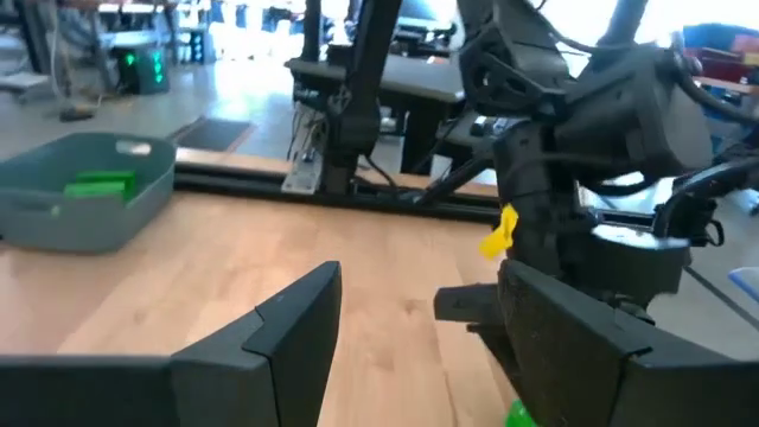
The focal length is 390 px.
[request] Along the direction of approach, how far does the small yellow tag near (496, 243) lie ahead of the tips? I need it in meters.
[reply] About 0.164 m along the axis.
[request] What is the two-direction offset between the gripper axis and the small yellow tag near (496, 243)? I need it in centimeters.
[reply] You'd move 7.3 cm to the right and 6.0 cm down.
